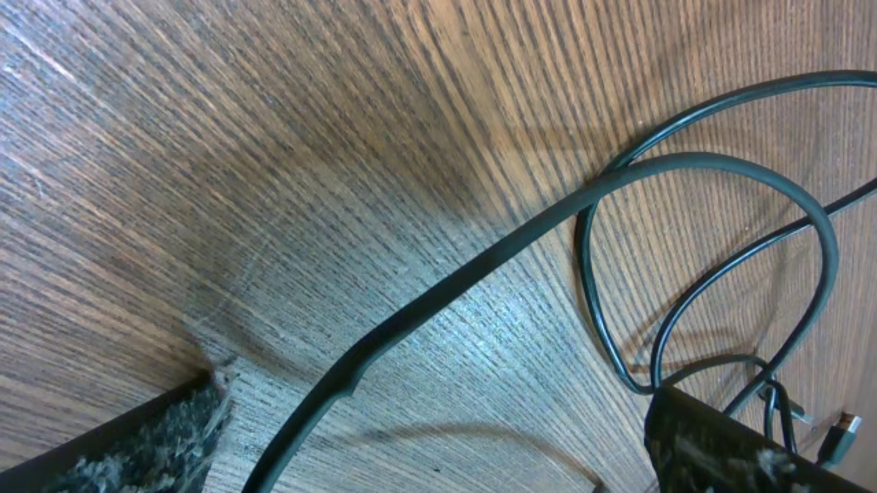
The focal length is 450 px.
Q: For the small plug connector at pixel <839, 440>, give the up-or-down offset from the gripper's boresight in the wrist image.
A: down by 19.0 centimetres
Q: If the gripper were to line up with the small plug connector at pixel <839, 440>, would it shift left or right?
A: right
